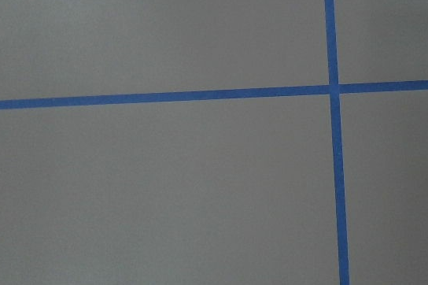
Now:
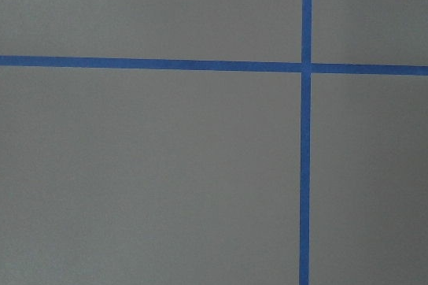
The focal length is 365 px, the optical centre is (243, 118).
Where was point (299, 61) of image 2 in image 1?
[327, 83]
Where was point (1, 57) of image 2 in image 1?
[53, 99]
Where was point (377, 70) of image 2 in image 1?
[405, 86]
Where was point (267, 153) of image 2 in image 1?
[301, 174]
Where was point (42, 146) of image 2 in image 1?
[92, 178]
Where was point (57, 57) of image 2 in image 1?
[102, 95]
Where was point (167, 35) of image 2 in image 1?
[200, 68]
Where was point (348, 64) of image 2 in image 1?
[375, 83]
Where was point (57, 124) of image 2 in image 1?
[104, 157]
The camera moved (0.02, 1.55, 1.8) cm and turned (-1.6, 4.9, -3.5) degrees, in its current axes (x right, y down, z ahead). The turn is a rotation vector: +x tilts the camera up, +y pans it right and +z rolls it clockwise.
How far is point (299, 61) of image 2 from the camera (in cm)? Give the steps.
Match in image 1: (327, 83)
Lens distortion: small
Corrected for the turn = (327, 83) rotated by (1.6, -4.9, 3.5) degrees = (297, 78)
Parallax in y = 78 - 61 = 17 px
Pixels from centre = 78 - 118 = -40 px
Depth = (focal length × move down - pixels from centre × move ahead) / parallax = (365 × 1.55 - (-40) × 1.8) / 17 = (565.75 - (-72)) / 17 = 637.75 / 17 = 37.5 cm
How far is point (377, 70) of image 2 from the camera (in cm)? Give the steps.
Match in image 1: (405, 86)
Lens distortion: small
Corrected for the turn = (405, 86) rotated by (1.6, -4.9, 3.5) degrees = (371, 86)
Parallax in y = 86 - 70 = 16 px
Pixels from centre = 86 - 118 = -32 px
Depth = (focal length × move down - pixels from centre × move ahead) / parallax = (365 × 1.55 - (-32) × 1.8) / 16 = (565.75 - (-57.6)) / 16 = 623.35 / 16 = 39.0 cm
